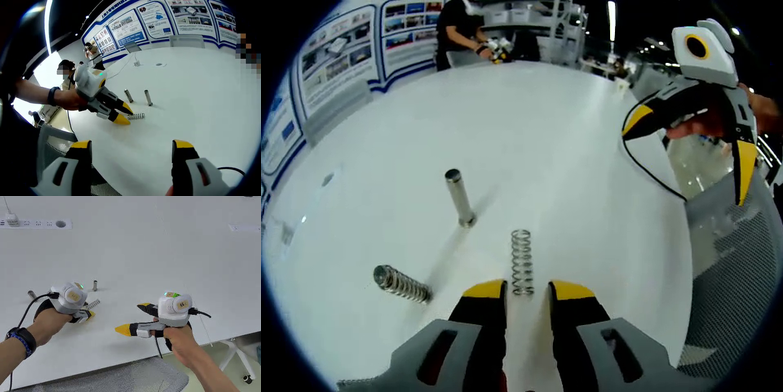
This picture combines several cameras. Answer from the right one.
(1) How wide is the loose spring seen at column 520, row 261 from the gripper's point of view?
Solution: around 1.6 centimeters
